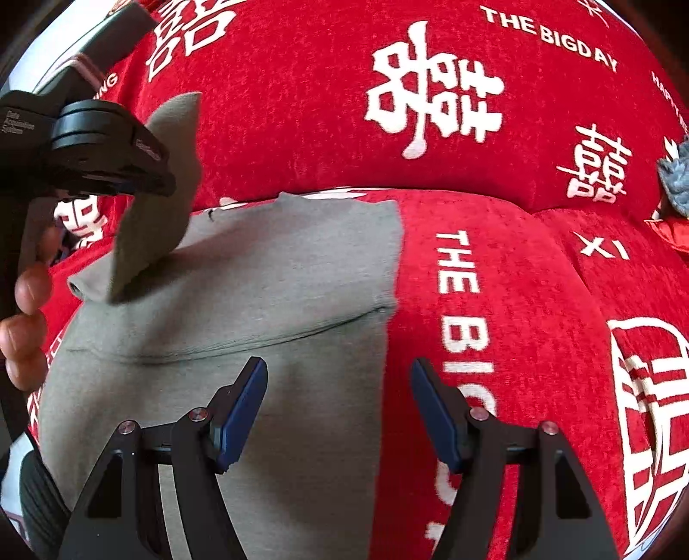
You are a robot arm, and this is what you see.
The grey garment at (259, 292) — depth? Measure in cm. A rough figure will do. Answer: 21 cm
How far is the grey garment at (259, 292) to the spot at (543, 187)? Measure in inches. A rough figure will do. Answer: 17 in
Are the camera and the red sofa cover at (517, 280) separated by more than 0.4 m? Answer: no
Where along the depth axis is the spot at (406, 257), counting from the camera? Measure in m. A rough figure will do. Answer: 0.23 m
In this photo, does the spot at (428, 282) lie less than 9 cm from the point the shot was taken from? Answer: no
